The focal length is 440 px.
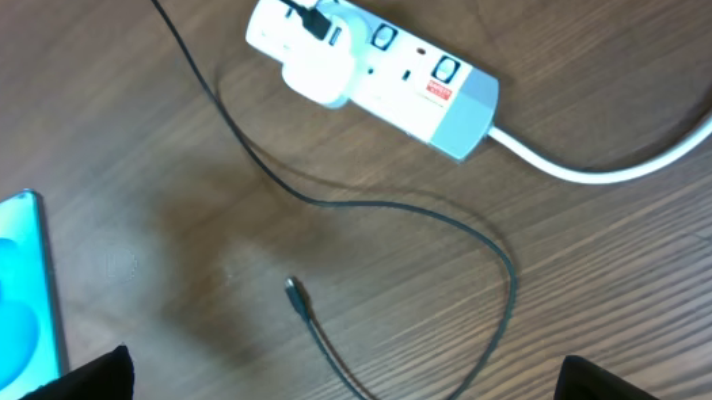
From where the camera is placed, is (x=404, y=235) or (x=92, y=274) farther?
(x=92, y=274)

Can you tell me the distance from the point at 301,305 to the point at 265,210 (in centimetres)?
9.0

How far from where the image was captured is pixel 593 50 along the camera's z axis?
33.0 centimetres

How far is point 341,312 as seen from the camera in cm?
37.8

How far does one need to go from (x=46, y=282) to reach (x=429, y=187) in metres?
0.40

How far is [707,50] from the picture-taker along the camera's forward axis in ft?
1.03

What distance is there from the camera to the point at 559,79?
1.102ft

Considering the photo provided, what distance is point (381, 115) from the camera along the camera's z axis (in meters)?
0.35

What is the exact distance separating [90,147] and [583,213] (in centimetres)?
45.2

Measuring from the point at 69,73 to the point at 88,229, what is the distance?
0.517ft

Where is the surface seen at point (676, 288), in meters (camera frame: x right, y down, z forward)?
(0.233, 0.064, 0.322)

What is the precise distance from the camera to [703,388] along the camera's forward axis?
31.9 centimetres

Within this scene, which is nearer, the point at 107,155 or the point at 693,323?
the point at 693,323

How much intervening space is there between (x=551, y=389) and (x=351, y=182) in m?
0.23

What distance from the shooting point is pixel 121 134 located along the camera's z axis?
0.42m

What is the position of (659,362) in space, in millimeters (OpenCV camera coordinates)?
(225, 121, 325)

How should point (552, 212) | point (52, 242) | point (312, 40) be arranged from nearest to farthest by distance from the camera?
point (312, 40)
point (552, 212)
point (52, 242)

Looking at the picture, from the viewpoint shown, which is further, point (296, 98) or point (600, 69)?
point (296, 98)

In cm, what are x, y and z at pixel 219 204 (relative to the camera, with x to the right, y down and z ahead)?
(-12.6, 0.4, 40.1)

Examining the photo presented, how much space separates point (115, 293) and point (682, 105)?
0.51 metres

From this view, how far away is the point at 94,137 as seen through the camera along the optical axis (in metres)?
0.43

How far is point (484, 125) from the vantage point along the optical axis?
32.5 centimetres

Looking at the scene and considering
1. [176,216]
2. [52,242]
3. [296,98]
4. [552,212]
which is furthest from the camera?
[52,242]
